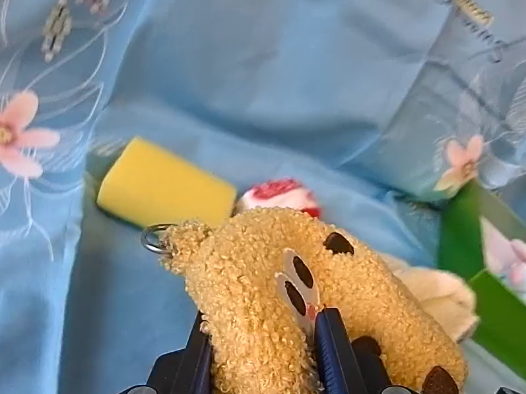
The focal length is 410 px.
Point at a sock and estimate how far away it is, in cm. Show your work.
Pixel: (281, 196)
Endpoints: (243, 193), (315, 199)
Apparent size = sqrt((315 - 243)^2 + (199 - 193)^2) = 72 px
True size ≈ 6.2 cm
Depth = focal length * true size / apparent size = 410 * 6.2 / 72 = 35.3 cm
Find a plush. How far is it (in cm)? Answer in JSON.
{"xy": [307, 325], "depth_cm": 11.1}
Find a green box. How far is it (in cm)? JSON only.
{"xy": [525, 318], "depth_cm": 33.1}
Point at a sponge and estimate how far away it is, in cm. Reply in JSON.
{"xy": [165, 186], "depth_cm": 27.7}
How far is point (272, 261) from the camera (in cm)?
12.1
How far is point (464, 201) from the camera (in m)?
0.46
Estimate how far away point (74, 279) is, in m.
0.22
